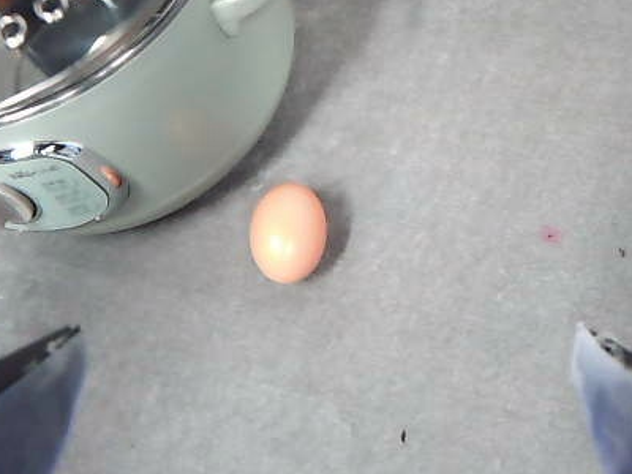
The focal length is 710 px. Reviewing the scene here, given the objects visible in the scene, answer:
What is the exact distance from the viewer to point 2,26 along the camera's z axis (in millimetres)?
470

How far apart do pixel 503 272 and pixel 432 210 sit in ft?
0.180

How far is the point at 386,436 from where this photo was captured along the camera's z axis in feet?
1.187

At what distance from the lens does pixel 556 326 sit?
36.0 centimetres

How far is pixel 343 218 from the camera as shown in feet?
1.377

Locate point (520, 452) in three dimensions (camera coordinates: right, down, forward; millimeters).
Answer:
(98, 103, 341)

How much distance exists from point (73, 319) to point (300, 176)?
0.162 m

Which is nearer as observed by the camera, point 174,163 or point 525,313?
point 525,313

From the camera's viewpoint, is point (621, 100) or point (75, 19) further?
point (75, 19)

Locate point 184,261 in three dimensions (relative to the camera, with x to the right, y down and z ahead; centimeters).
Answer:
(-8.0, 1.5, 43.7)

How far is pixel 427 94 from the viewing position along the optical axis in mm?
439

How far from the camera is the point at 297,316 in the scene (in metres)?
0.402

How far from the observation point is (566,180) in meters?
0.390

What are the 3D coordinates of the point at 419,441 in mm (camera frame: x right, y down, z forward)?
(51, 102, 357)

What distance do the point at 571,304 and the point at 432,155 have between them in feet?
0.389

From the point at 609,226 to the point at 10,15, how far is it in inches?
15.46

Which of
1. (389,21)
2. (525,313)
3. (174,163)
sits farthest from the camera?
(389,21)

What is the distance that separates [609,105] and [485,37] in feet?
0.295

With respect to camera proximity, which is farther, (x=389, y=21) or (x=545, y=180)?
(x=389, y=21)

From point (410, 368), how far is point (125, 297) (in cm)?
17.9

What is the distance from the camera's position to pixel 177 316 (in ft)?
1.386

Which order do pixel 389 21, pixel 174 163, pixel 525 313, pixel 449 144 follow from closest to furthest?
pixel 525 313
pixel 174 163
pixel 449 144
pixel 389 21

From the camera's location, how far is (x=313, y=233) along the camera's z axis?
387 millimetres
